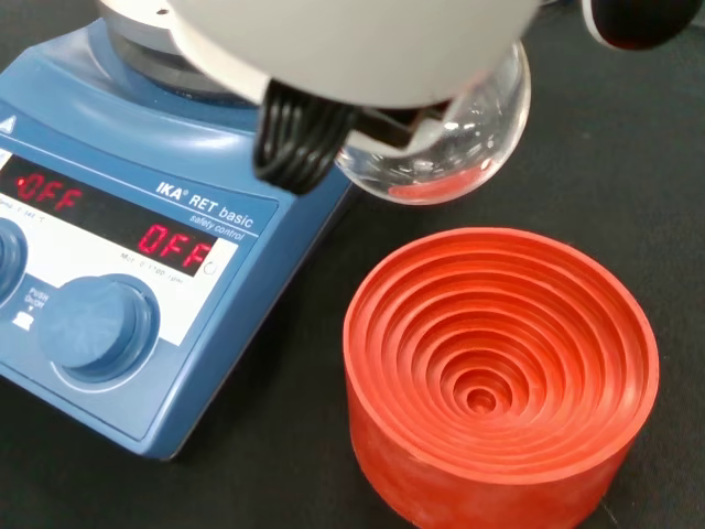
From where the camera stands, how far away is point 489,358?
24.4 centimetres

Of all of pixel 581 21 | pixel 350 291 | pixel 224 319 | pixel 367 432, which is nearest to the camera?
pixel 367 432

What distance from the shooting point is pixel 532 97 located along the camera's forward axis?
1.218 ft

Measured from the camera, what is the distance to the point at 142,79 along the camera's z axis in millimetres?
285

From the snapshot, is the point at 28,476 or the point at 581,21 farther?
the point at 581,21

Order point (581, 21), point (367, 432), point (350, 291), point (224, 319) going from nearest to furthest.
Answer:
point (367, 432) → point (224, 319) → point (350, 291) → point (581, 21)

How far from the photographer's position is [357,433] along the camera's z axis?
216mm

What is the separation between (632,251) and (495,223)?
59mm

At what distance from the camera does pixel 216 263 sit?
23.4 cm

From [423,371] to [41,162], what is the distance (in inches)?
6.74

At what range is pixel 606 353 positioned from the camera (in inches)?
8.40

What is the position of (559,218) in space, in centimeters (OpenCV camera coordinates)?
(9.3, -2.1, 30.8)

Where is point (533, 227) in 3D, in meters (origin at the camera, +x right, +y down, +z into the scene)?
(0.081, -0.017, 0.306)

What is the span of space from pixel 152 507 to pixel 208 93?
0.16 meters

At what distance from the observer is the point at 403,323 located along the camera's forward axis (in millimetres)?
232

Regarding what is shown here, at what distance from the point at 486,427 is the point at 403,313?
46mm

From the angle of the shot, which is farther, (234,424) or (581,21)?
(581,21)

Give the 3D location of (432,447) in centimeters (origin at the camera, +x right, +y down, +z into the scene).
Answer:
(2.2, 5.2, 19.2)

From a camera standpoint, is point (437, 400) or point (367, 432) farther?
point (437, 400)

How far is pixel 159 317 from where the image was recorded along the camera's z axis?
0.751ft

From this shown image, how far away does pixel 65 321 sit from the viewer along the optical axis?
0.22 meters

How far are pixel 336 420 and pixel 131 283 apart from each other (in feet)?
0.29

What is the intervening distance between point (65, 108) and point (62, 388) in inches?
4.67
